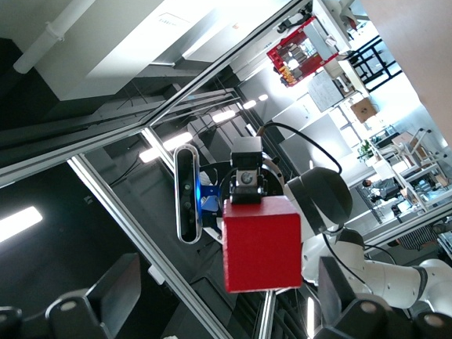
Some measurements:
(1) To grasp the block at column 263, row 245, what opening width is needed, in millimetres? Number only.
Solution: 46
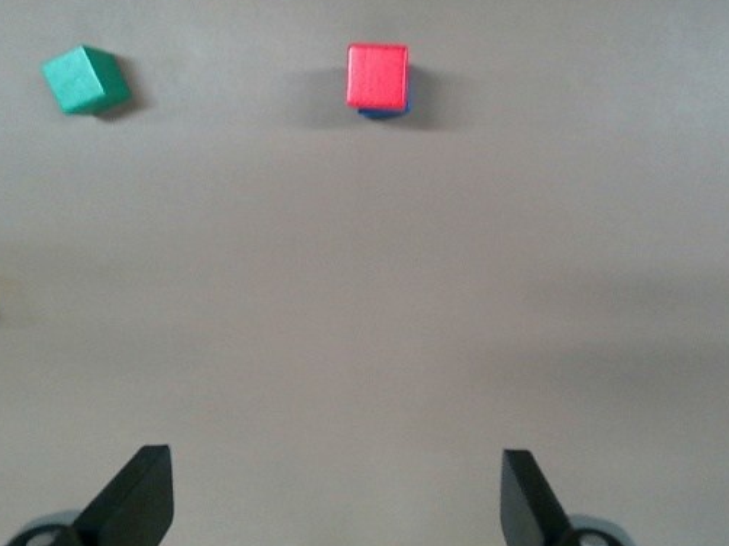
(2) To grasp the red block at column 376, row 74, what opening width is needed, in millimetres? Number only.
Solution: 49
